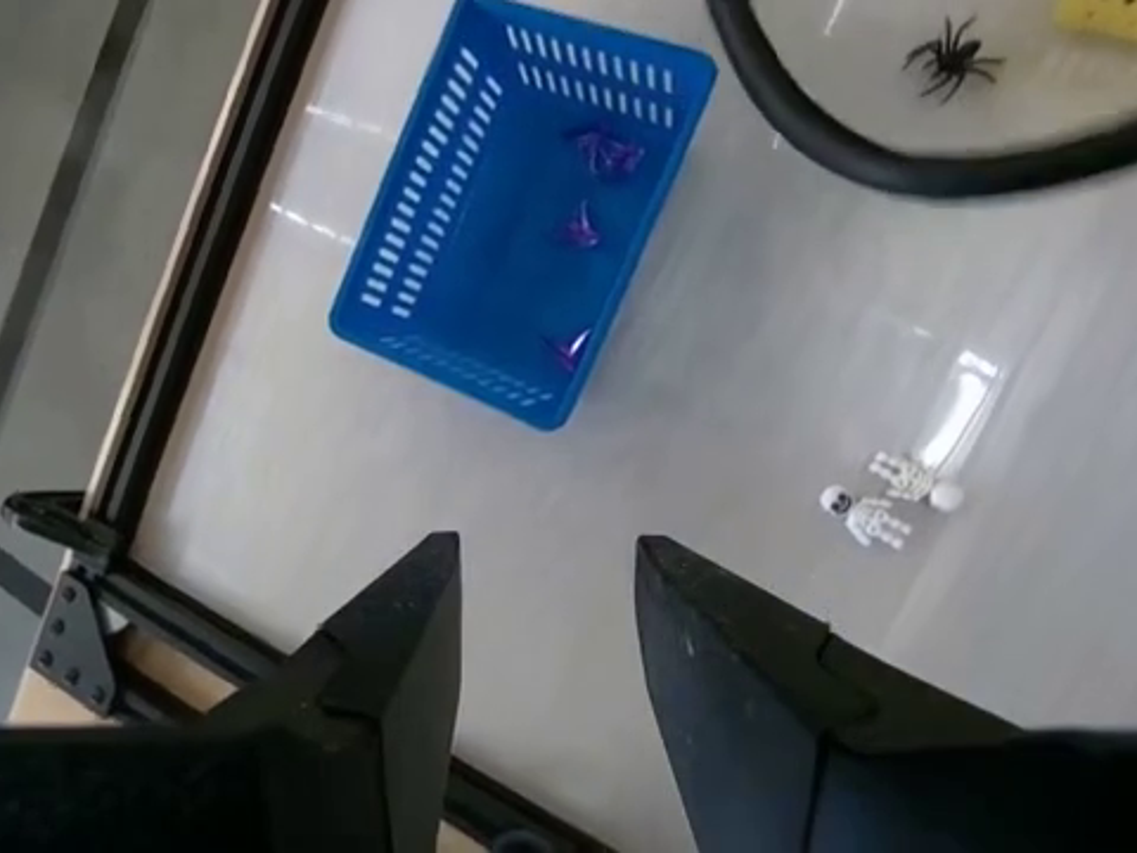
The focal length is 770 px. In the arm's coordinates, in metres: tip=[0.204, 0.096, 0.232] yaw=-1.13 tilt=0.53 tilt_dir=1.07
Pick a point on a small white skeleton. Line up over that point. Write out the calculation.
Small white skeleton: pixel (870, 522)
Going straight down, the gripper lands at: (686, 514)
Offset right in the image ≈ 0.073 m
Offset up in the image ≈ -0.002 m
Image right, in the arm's axes = (cos(yaw), sin(yaw)) = (cos(-1.13), sin(-1.13)) = (0.427, -0.904)
Image up, in the arm's axes = (-sin(yaw), cos(yaw)) = (0.904, 0.427)
Move = offset right × image right + offset up × image up = 0.073 × (0.427, -0.904) + (-0.002) × (0.904, 0.427) = (0.029, -0.067) m
Target = tip + move = (0.204, 0.096) + (0.029, -0.067) = (0.233, 0.029) m
Distance to move = √(0.029² + (-0.067)²) = 0.073 m
Already lined up (within 0.02 m)? 0.073 ≥ 0.02, so no
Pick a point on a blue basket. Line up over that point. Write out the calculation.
Blue basket: pixel (477, 297)
Going straight down, the gripper lands at: (686, 514)
Offset right in the image ≈ -0.094 m
Offset up in the image ≈ 0.102 m
Image right, in the arm's axes = (cos(yaw), sin(yaw)) = (cos(-1.13), sin(-1.13)) = (0.427, -0.904)
Image up, in the arm's axes = (-sin(yaw), cos(yaw)) = (0.904, 0.427)
Move = offset right × image right + offset up × image up = -0.094 × (0.427, -0.904) + 0.102 × (0.904, 0.427) = (0.052, 0.129) m
Target = tip + move = (0.204, 0.096) + (0.052, 0.129) = (0.256, 0.225) m
Distance to move = √(0.052² + 0.129²) = 0.139 m
Already lined up (within 0.02 m)? 0.139 ≥ 0.02, so no
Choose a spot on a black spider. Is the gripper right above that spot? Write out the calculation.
Black spider: pixel (955, 60)
Going straight down, the gripper lands at: (686, 514)
Offset right in the image ≈ 0.110 m
Offset up in the image ≈ 0.181 m
Image right, in the arm's axes = (cos(yaw), sin(yaw)) = (cos(-1.13), sin(-1.13)) = (0.427, -0.904)
Image up, in the arm's axes = (-sin(yaw), cos(yaw)) = (0.904, 0.427)
Move = offset right × image right + offset up × image up = 0.110 × (0.427, -0.904) + 0.181 × (0.904, 0.427) = (0.211, -0.022) m
Target = tip + move = (0.204, 0.096) + (0.211, -0.022) = (0.415, 0.074) m
Distance to move = √(0.211² + (-0.022)²) = 0.212 m
Lined up (within 0.02 m)? 0.212 ≥ 0.02, so no
